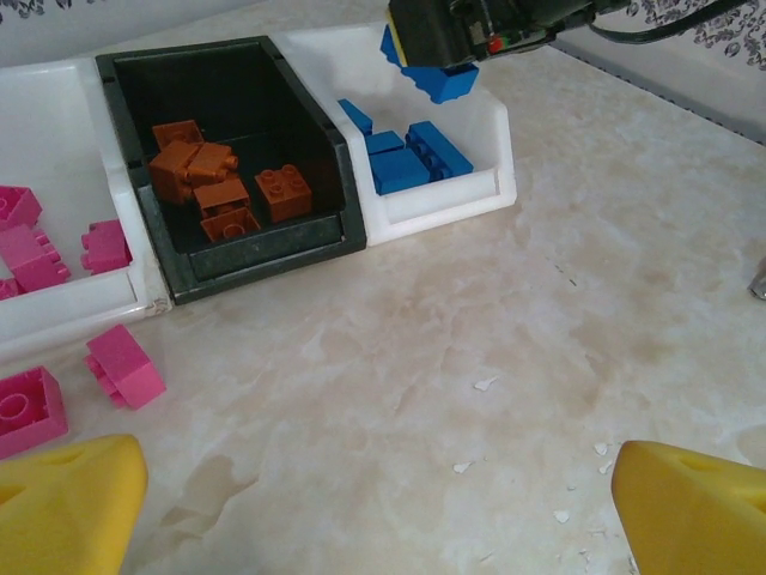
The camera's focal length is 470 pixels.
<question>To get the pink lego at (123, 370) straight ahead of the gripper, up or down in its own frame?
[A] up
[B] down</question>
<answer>[B] down</answer>
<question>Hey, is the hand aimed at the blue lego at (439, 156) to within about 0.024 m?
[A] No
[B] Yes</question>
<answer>[A] No</answer>
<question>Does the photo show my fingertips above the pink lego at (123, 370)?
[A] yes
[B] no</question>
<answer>[B] no</answer>
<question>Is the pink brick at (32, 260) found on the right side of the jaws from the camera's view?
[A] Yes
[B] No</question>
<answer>[B] No</answer>
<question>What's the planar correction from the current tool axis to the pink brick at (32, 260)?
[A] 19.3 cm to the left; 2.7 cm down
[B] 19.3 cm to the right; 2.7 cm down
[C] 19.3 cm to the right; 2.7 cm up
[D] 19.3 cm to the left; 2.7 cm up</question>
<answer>[A] 19.3 cm to the left; 2.7 cm down</answer>
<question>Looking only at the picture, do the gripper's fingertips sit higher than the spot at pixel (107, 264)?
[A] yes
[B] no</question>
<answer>[B] no</answer>
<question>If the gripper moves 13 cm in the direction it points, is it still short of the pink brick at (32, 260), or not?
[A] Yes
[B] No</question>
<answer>[A] Yes</answer>
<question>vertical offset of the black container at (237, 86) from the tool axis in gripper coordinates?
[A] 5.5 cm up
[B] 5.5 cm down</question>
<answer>[A] 5.5 cm up</answer>
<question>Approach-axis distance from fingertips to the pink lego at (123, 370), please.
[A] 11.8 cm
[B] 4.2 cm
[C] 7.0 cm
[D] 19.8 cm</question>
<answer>[A] 11.8 cm</answer>
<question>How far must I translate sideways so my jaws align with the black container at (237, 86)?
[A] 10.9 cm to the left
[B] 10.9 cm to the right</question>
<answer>[A] 10.9 cm to the left</answer>
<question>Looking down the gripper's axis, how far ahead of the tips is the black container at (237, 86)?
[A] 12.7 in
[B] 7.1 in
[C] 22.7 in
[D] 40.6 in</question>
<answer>[A] 12.7 in</answer>
